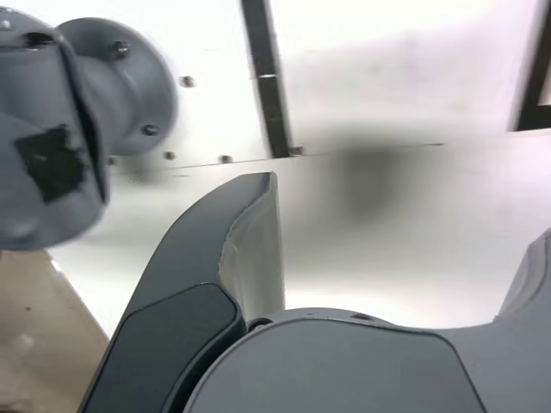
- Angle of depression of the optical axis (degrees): 55
